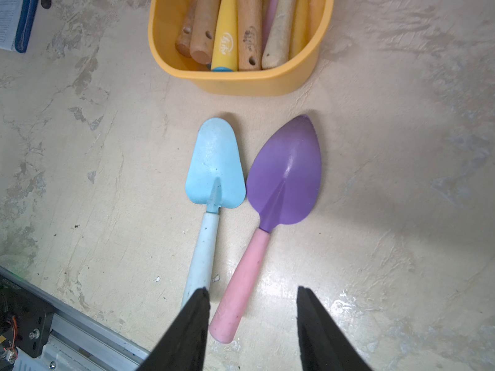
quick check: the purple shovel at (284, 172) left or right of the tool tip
Right
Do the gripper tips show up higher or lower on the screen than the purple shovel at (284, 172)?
Lower
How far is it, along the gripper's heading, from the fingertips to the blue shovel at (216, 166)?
Around 0.162m
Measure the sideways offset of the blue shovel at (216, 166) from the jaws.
Left 0.043m
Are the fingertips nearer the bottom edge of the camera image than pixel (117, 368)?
No
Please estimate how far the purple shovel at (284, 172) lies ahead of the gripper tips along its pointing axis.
Around 0.137m
